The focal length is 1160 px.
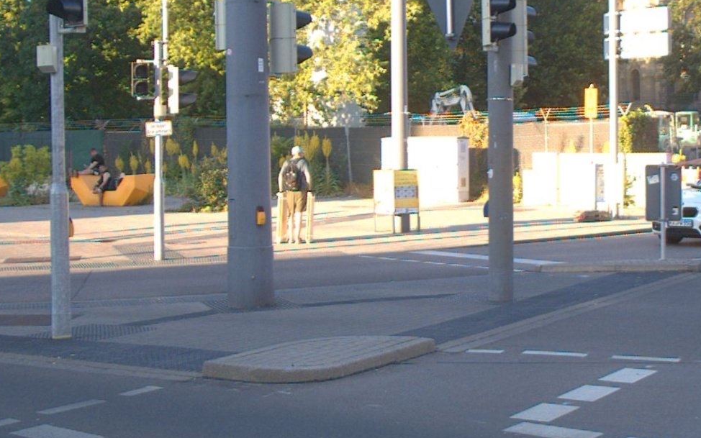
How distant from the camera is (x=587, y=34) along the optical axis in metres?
72.8

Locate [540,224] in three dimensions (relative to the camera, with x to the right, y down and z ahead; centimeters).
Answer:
(418, 12, 2546)

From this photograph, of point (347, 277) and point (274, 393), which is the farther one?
point (347, 277)

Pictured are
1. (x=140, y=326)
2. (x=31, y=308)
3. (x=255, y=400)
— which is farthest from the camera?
(x=31, y=308)

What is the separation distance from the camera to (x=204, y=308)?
12.9 meters

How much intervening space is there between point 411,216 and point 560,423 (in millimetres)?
21630

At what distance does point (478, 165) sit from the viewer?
119 ft

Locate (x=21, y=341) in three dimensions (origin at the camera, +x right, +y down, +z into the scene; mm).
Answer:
(-2935, 1034, 10632)

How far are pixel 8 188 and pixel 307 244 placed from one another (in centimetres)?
2164

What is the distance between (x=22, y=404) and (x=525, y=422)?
3.27 metres

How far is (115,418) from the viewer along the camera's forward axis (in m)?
7.20

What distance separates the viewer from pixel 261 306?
12.5m

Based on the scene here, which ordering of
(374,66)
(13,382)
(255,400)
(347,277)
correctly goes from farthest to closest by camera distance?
(374,66) > (347,277) > (13,382) > (255,400)

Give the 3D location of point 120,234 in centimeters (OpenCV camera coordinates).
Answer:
(-534, 33, 2738)

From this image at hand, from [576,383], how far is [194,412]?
2557mm

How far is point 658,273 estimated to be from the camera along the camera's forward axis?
587 inches

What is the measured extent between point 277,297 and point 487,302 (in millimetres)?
2261

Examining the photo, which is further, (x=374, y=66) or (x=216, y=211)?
(x=374, y=66)

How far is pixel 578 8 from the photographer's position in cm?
7329

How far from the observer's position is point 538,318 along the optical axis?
1098cm

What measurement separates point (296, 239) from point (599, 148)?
500 inches

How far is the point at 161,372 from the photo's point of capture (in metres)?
8.78
